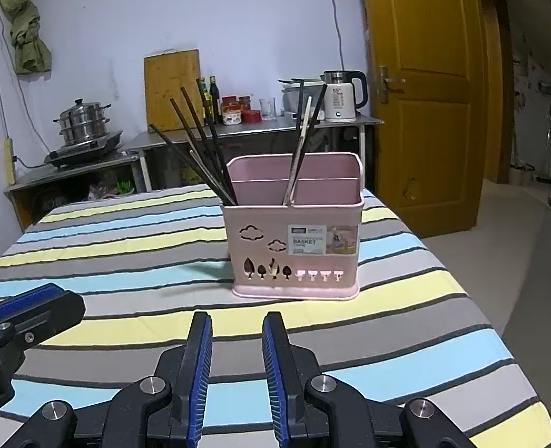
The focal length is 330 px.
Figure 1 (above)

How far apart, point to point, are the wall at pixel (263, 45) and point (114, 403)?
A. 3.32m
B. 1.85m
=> B. 1.85m
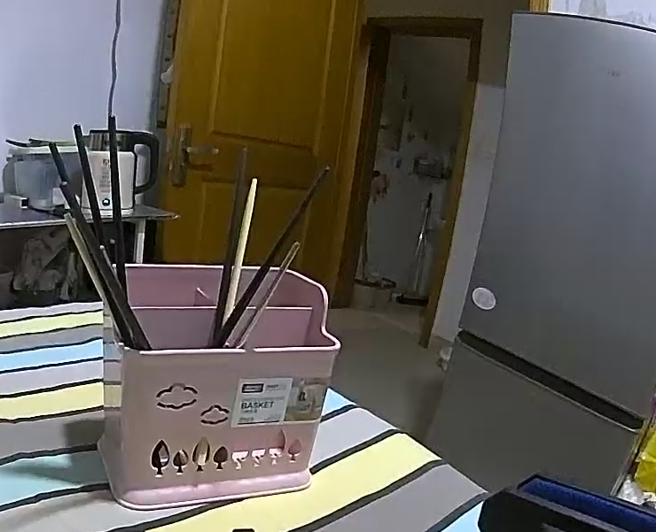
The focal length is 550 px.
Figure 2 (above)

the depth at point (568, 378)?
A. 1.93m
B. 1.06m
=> B. 1.06m
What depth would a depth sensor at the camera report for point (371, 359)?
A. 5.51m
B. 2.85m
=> B. 2.85m
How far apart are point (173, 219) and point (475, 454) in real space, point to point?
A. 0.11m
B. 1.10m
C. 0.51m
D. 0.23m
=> B. 1.10m
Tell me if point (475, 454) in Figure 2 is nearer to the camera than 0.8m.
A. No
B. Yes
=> A. No
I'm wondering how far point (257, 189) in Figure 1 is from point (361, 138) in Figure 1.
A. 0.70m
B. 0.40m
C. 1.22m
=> C. 1.22m
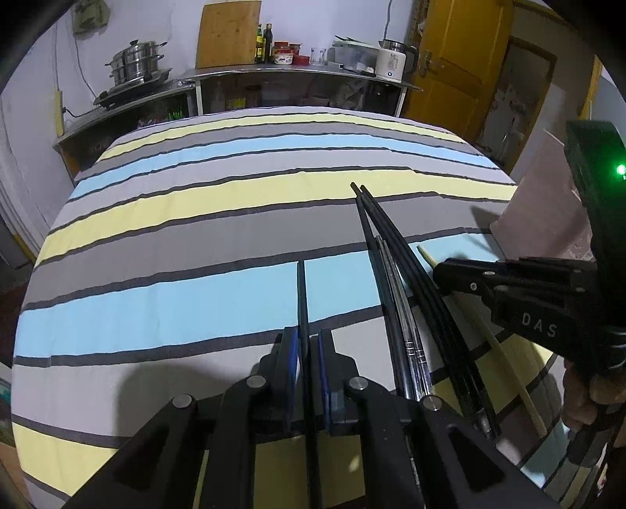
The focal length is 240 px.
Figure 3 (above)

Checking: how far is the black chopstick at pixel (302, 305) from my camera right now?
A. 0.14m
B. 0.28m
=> A. 0.14m
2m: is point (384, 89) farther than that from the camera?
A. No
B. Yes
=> A. No
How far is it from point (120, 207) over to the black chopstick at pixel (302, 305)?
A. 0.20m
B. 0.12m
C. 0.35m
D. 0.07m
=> A. 0.20m
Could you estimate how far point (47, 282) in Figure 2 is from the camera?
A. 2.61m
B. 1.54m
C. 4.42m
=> B. 1.54m
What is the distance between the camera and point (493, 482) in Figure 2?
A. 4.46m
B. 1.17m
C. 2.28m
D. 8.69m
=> B. 1.17m
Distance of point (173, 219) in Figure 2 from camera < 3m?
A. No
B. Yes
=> B. Yes
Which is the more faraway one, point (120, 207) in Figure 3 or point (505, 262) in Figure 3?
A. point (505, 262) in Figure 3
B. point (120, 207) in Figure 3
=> B. point (120, 207) in Figure 3
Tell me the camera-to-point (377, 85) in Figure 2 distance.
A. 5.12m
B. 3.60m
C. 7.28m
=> B. 3.60m
